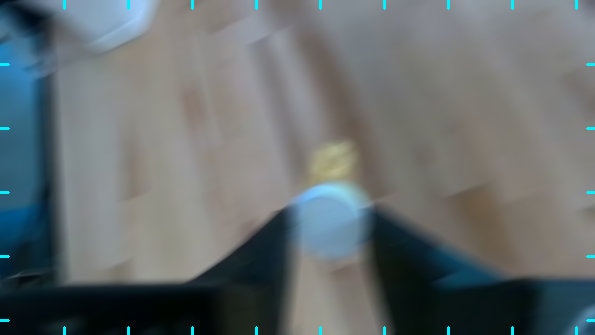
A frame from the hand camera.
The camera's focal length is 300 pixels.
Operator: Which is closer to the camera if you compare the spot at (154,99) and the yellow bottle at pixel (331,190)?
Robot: the yellow bottle at pixel (331,190)
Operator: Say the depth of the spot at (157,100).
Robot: 0.385 metres
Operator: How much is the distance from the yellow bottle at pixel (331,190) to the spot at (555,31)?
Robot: 0.319 metres
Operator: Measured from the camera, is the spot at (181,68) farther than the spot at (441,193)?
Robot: yes
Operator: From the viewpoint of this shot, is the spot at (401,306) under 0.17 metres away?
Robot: yes
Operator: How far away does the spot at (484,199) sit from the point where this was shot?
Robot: 0.263 metres
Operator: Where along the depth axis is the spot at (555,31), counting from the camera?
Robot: 0.278 metres
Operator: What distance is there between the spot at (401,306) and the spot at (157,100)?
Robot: 0.396 metres
